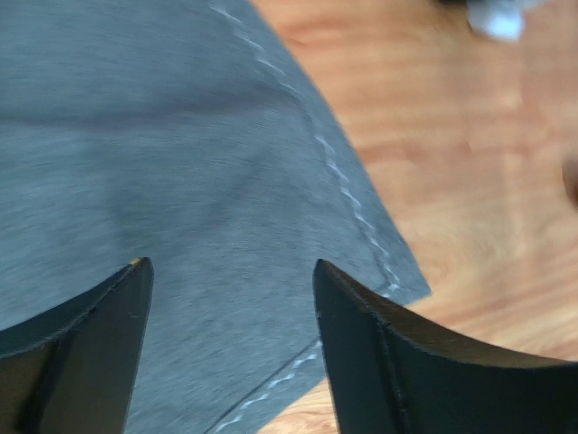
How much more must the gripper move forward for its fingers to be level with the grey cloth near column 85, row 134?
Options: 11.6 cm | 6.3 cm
11.6 cm
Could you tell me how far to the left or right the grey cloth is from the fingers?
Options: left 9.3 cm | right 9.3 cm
left 9.3 cm
